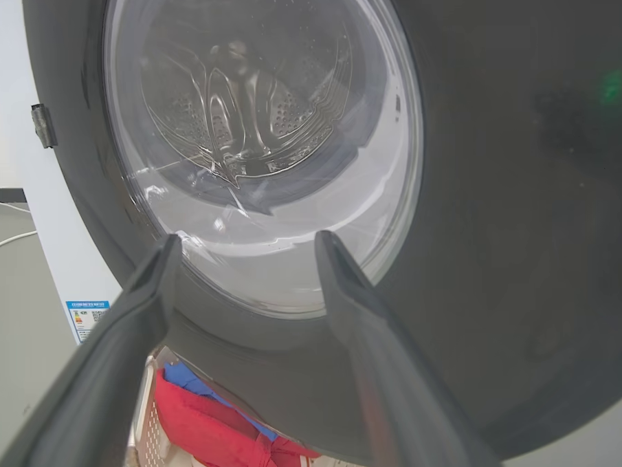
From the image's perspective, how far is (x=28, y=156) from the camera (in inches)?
14.11

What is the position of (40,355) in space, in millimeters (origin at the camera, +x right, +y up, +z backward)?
(-500, -230, -563)

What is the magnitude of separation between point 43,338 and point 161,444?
0.36 m

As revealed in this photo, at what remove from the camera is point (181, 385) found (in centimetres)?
41.8

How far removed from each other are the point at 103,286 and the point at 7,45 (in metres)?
0.35

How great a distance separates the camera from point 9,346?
0.56m

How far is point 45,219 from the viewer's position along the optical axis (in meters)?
0.41

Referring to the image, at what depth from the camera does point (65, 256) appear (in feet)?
1.48

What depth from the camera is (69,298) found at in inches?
19.54

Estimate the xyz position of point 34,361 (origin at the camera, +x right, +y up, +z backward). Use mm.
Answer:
(-503, -237, -553)

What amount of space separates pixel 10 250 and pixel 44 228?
1.762ft

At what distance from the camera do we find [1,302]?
637 millimetres

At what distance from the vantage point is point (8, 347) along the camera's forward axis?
0.56 meters

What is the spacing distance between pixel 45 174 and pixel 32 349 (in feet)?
1.31

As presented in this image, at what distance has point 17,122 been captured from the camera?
335 millimetres

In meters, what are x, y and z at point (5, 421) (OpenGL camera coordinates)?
(-0.478, -0.300, -0.464)
